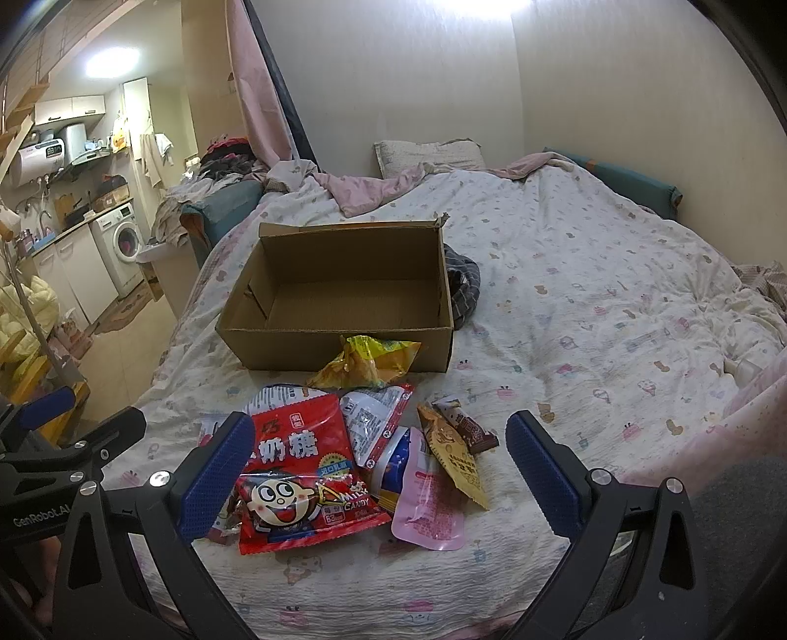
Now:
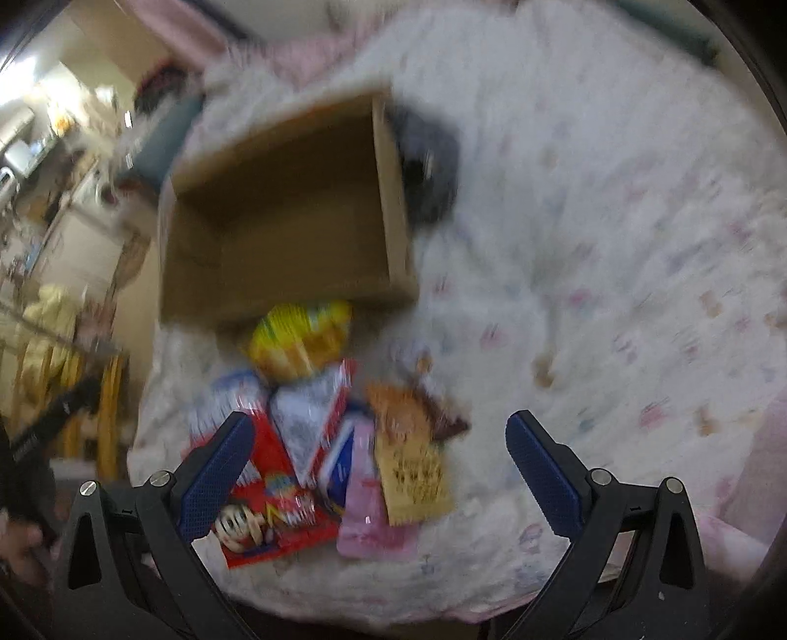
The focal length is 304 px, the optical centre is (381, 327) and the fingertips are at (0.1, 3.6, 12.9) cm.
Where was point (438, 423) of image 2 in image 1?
[473, 436]
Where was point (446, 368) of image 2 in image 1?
[473, 409]
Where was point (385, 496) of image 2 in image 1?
[446, 471]
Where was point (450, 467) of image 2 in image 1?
[485, 473]
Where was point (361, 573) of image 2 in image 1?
[407, 568]
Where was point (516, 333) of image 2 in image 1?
[522, 391]
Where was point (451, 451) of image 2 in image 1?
[485, 461]
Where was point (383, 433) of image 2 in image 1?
[436, 433]
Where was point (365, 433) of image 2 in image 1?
[417, 436]
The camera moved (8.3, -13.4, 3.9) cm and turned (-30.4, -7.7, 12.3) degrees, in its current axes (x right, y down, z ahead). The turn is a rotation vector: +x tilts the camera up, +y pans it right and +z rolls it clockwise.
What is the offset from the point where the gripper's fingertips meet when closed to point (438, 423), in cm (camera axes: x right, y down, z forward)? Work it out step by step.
Same point in image 1: (473, 436)
Lens distortion: small
With the camera's turn undone = (473, 436) rotated by (30.4, 7.7, -12.3) degrees = (521, 245)
Parallax in y = 245 - 423 = -178 px
Pixels from centre = 245 - 327 = -82 px
Depth = (focal length * move down - pixels from centre * move ahead) / parallax = (304 * (-13.4) - (-82) * 3.9) / (-178) = (-4073.6 - (-319.8)) / (-178) = -3753.8 / (-178) = 21.1 cm
Right of the camera: about 4.1 cm
Down from the camera: about 6.9 cm
Offset = (right, down, depth) - fingertips = (4.1, 6.9, 21.1) - (0.1, 3.6, 12.9) = (4.0, 3.3, 8.2) cm
Would closing now pinch that exact spot? no
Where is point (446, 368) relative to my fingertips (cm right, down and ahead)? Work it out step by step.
Same point in image 1: (473, 409)
Lens distortion: small
With the camera's turn undone = (473, 409) rotated by (30.4, 7.7, -12.3) degrees = (521, 216)
Parallax in y = 216 - 368 = -152 px
Pixels from centre = 216 - 327 = -111 px
Depth = (focal length * move down - pixels from centre * move ahead) / parallax = (304 * (-13.4) - (-111) * 3.9) / (-152) = (-4073.6 - (-432.9)) / (-152) = -3640.7 / (-152) = 24.0 cm
Right of the camera = (x - centre x) * depth / focal length = (446 - 381) * 24.0 / 304 = 5.1 cm
Down from the camera = (y - centre y) * depth / focal length = (368 - 327) * 24.0 / 304 = 3.2 cm
Offset = (right, down, depth) - fingertips = (5.1, 3.2, 24.0) - (0.1, 3.6, 12.9) = (5.0, -0.4, 11.1) cm
Would closing now pinch that exact spot? no
